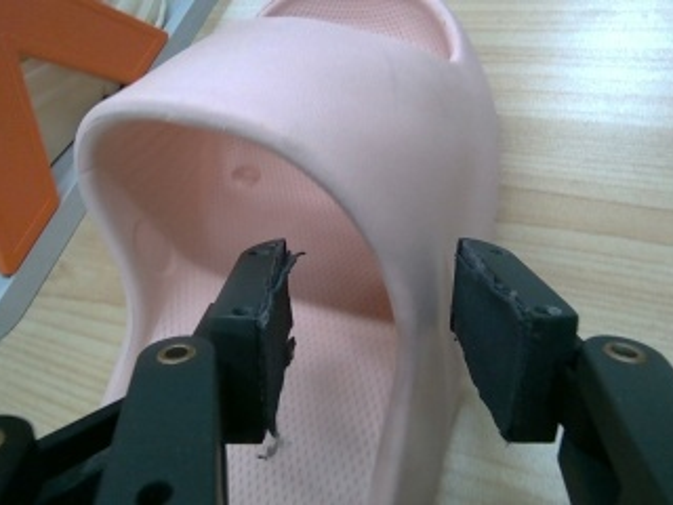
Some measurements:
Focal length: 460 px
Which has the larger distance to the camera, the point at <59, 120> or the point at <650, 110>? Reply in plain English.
The point at <59, 120> lies farther out.
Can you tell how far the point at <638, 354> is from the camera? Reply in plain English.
The point at <638, 354> sits about 2.7 inches away.
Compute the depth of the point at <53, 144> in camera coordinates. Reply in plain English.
Somewhere near 8.2 inches.
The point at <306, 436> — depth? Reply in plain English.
Approximately 4.7 inches.
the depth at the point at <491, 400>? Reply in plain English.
Looks like 3.2 inches.
